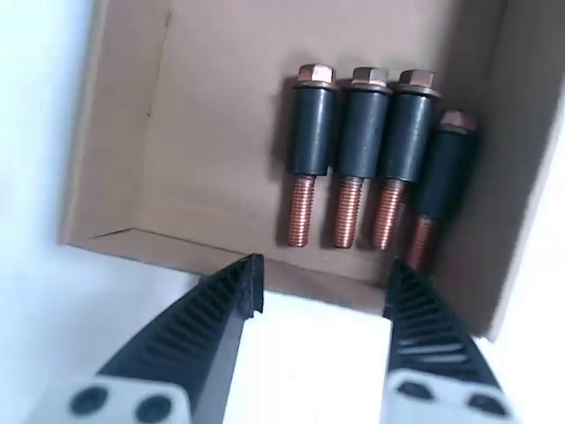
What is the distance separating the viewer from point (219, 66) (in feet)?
0.595

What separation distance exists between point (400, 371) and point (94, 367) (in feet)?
0.567

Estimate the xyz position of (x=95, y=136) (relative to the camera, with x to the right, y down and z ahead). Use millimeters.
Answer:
(-65, -25, 143)

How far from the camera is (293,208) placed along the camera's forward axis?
18.0 cm

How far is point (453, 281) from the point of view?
16.0 cm

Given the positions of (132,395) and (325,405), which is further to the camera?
(325,405)

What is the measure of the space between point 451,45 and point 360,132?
0.061 m

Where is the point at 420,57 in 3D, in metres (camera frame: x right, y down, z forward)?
(0.063, -0.067, 0.179)

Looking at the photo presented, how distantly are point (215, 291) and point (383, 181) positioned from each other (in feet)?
0.318

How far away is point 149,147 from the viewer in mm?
185

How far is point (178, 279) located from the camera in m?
0.193

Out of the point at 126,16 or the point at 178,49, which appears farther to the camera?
the point at 178,49

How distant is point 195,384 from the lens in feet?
0.267

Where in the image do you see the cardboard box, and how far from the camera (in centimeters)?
(124, 132), 16.3 centimeters

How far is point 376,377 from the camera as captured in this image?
7.76 inches

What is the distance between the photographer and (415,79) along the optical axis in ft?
0.544
